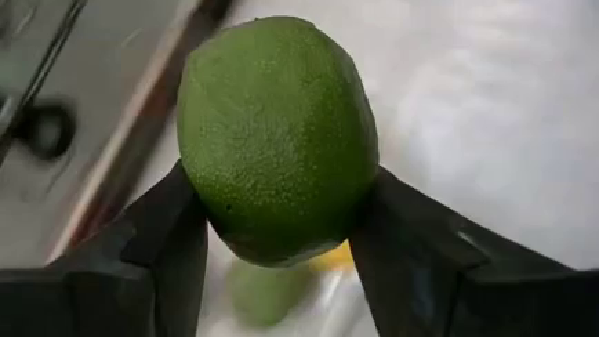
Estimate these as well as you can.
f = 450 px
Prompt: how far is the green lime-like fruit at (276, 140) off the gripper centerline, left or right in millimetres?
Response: 2 millimeters left

